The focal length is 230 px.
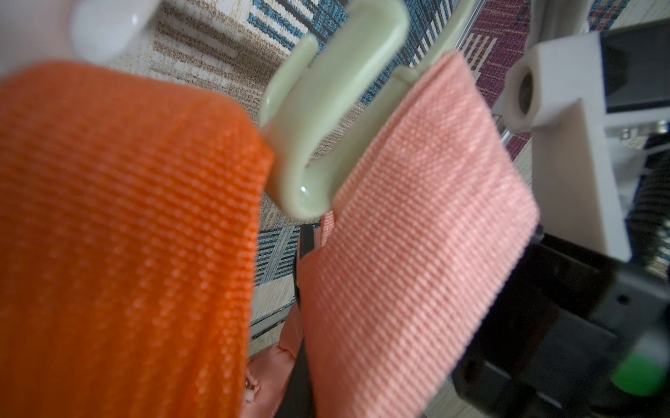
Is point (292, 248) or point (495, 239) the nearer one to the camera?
point (495, 239)

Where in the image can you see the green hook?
(326, 119)

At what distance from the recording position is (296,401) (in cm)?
5.7

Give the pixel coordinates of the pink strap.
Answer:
(398, 235)

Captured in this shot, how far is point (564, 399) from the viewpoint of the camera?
0.257ft

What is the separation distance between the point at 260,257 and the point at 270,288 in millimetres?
114

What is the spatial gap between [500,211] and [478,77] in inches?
22.32

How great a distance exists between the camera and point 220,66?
227mm

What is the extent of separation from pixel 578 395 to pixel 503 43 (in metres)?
0.58

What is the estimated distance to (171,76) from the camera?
0.20 metres

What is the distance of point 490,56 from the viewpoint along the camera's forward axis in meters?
0.47

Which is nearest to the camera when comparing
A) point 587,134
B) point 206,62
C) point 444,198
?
point 444,198

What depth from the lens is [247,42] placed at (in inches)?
9.10

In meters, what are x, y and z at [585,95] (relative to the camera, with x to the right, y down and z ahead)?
(0.103, -0.040, 0.092)

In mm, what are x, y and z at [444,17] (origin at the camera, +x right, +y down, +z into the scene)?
(229, -329, 441)

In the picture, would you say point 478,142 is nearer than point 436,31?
Yes

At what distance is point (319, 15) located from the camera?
26.6cm

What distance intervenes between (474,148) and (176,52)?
24.0 centimetres

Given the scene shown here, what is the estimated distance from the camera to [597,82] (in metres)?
0.09
